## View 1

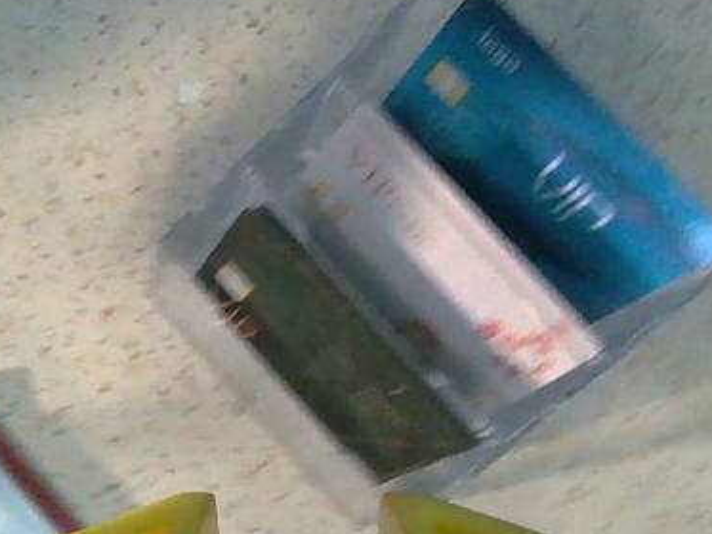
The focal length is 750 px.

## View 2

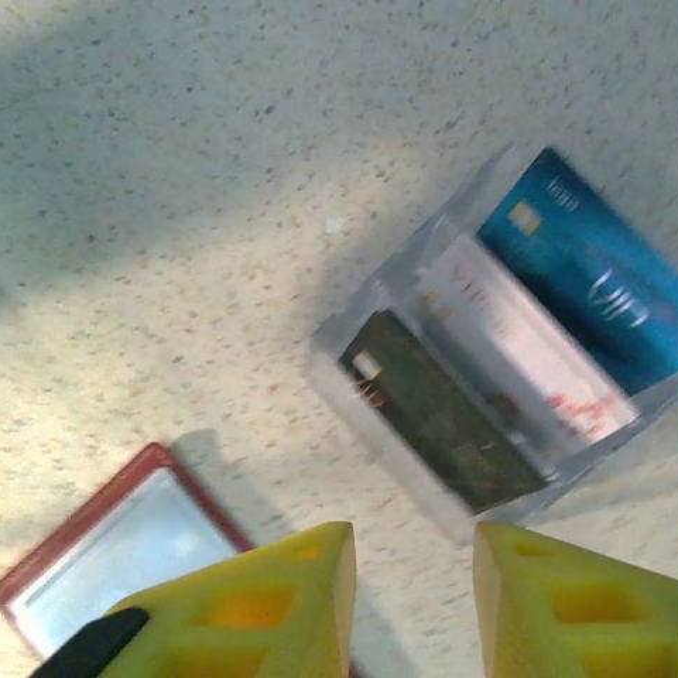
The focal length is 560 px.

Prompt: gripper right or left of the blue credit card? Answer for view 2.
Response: left

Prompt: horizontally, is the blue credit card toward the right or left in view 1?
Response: right

